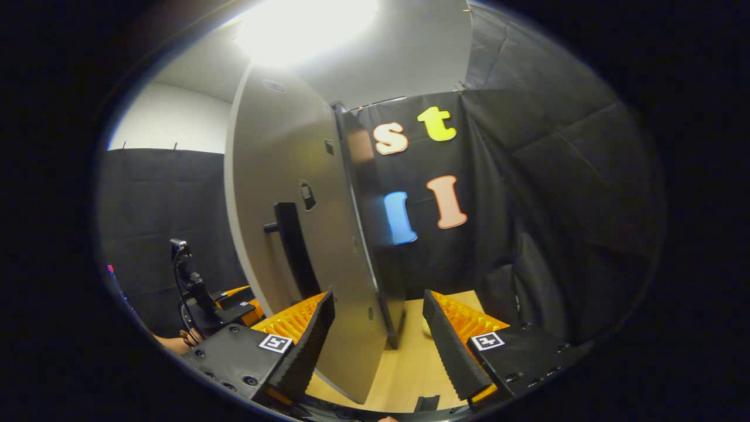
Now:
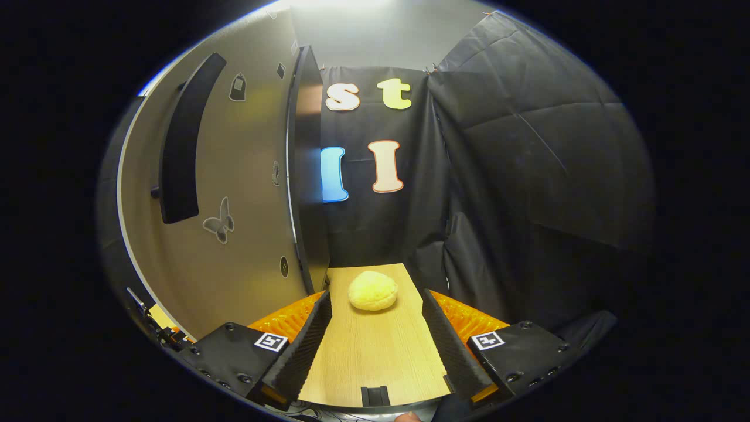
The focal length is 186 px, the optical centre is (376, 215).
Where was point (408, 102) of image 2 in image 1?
[452, 130]
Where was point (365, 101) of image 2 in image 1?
[412, 138]
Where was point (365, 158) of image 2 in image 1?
[427, 198]
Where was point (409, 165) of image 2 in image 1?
[469, 196]
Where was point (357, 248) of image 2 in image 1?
[432, 280]
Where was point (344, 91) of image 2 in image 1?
[390, 132]
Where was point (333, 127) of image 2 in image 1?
[389, 172]
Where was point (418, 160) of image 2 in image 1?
[477, 190]
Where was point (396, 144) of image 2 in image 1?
[452, 178]
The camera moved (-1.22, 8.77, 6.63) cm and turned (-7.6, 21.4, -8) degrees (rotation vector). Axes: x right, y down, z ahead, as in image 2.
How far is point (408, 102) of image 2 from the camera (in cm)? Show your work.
In image 1: (452, 130)
Lens distortion: too large to triangulate
Depth by eye ≈ 80.3 cm
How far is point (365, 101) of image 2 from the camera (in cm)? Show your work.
In image 1: (412, 138)
Lens distortion: too large to triangulate
Depth by eye ≈ 76.4 cm
